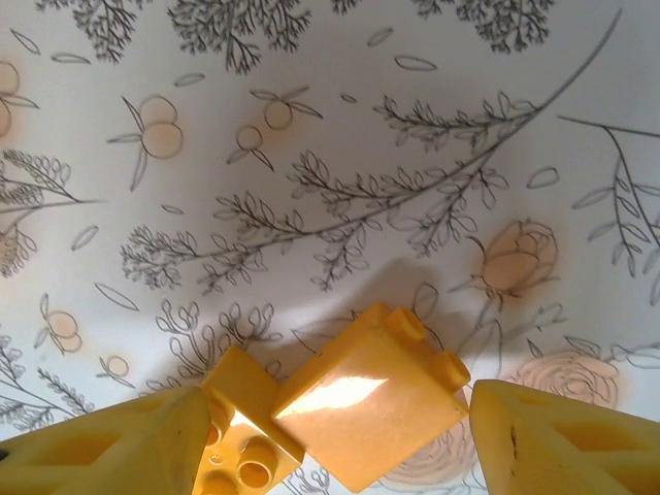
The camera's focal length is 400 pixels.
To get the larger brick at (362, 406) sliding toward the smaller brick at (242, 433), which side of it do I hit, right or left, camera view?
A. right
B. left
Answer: A.
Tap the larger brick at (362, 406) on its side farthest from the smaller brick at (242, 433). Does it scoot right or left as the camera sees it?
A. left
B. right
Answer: A.
